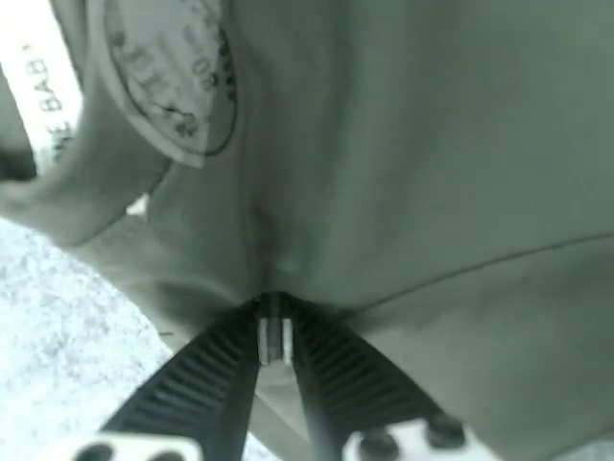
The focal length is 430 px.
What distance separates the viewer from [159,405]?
3.41 inches

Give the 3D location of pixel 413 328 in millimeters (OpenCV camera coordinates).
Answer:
(31, 28, 123)

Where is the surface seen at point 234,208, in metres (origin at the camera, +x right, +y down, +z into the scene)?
(-0.018, -0.006, 0.108)

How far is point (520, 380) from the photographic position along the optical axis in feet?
0.419

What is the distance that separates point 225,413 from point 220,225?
0.142ft

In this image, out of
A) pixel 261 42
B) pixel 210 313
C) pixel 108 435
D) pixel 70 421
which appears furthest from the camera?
pixel 70 421

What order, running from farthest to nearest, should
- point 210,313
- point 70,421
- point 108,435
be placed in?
1. point 70,421
2. point 210,313
3. point 108,435

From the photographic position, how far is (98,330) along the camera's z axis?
0.128m

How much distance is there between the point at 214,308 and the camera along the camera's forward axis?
117 millimetres

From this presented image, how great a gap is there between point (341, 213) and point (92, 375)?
0.092 meters

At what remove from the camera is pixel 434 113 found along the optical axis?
0.101 metres

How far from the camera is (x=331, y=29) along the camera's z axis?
9.5cm

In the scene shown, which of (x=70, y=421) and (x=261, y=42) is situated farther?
(x=70, y=421)

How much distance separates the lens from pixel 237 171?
0.105 m

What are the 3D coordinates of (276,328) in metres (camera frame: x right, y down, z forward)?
(-0.008, 0.027, 0.118)

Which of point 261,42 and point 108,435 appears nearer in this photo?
point 108,435

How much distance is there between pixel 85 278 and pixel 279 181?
0.062 m

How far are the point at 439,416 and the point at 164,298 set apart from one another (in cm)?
7.0

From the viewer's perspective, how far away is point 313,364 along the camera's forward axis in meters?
0.099

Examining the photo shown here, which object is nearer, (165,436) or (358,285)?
(165,436)

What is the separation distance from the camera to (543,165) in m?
0.105

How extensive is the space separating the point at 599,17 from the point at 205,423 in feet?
0.395

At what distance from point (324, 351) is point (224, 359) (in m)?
0.024
